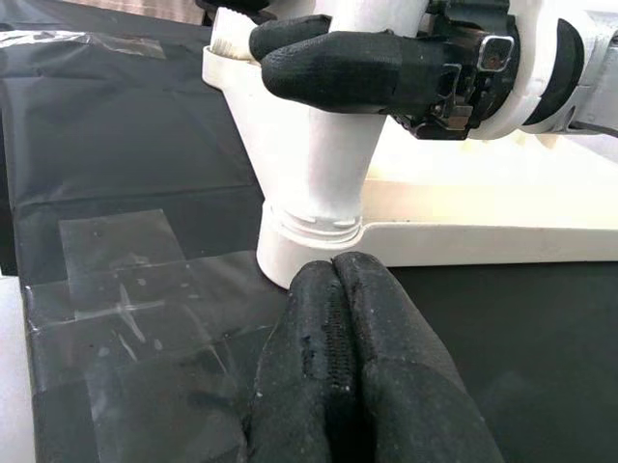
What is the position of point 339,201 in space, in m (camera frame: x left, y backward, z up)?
(-0.011, -0.174, 0.014)

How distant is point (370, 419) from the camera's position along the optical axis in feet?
0.186

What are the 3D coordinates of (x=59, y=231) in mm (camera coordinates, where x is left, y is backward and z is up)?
(132, -203, 1)

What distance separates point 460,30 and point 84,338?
0.602 ft

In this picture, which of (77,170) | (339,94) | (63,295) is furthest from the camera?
(77,170)

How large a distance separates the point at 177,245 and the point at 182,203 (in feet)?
0.142

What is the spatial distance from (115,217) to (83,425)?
126mm

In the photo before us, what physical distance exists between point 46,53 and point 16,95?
0.122m

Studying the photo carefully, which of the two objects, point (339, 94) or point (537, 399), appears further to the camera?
point (537, 399)

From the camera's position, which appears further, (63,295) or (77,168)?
(77,168)

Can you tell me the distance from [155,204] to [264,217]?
9.1 cm

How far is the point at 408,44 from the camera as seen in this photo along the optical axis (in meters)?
0.129

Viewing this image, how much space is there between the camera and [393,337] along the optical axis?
62 mm

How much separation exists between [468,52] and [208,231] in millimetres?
164

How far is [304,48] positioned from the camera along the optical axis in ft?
0.402

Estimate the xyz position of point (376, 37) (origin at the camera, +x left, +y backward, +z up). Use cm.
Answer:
(-1.9, -12.4, 6.2)

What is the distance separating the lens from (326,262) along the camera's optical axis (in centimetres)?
9.1

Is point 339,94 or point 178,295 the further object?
point 178,295

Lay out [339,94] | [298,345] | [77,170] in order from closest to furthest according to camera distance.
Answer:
[298,345] → [339,94] → [77,170]

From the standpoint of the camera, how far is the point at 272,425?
0.056m

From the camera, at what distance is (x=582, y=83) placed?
16.8 centimetres

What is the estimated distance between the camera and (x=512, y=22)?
0.475ft

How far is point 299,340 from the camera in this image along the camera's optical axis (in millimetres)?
63
